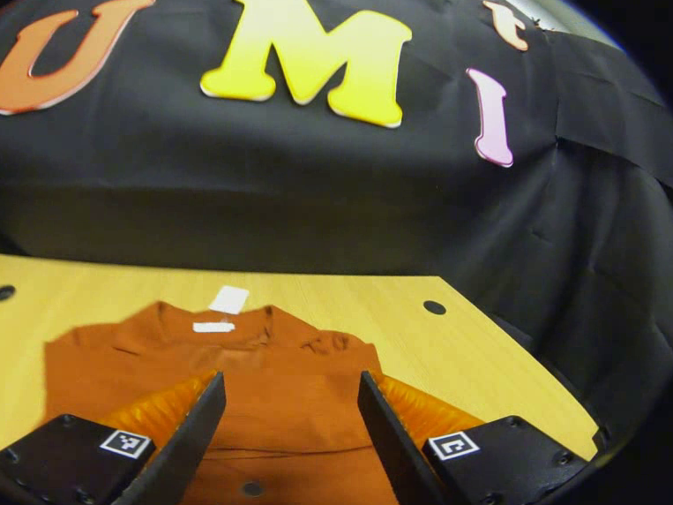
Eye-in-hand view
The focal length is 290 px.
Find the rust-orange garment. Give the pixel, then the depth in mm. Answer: <284, 396>, 251 mm
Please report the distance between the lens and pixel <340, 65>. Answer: 375 mm
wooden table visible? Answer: Yes
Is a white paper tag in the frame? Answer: Yes
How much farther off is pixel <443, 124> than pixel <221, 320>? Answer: 142 mm
